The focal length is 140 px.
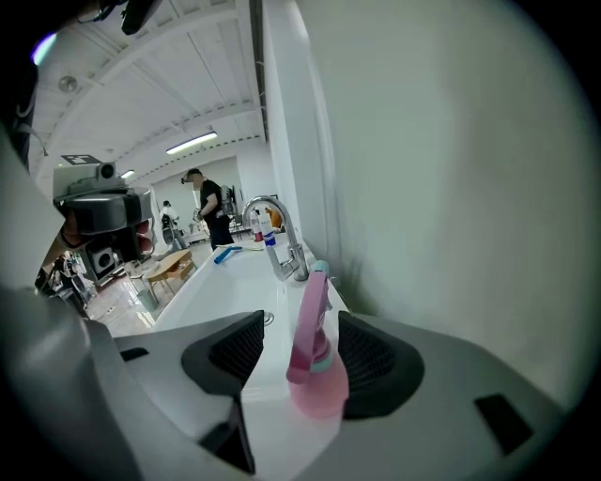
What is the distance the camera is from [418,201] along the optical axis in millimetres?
227

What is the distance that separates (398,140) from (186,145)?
3035 mm

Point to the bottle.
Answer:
[317, 381]

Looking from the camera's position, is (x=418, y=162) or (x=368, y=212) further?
(x=368, y=212)

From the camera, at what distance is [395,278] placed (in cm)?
33.5

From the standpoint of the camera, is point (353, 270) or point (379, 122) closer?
point (379, 122)

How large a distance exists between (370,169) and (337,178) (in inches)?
7.94

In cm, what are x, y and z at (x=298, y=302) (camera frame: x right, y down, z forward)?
(-0.7, 15.2, 33.2)

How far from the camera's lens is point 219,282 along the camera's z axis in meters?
0.472

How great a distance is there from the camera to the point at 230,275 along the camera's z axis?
1.659ft

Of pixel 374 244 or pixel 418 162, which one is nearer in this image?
pixel 418 162

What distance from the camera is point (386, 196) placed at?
31.3cm

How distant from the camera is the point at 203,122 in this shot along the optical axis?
5.122ft

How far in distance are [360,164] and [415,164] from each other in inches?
7.64

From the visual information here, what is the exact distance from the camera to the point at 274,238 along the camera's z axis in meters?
0.704

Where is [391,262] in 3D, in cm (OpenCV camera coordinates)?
(24.4, 6.1, 34.6)

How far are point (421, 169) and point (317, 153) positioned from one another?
1.419 ft

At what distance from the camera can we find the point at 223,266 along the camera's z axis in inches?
22.70

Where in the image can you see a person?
(208, 203)
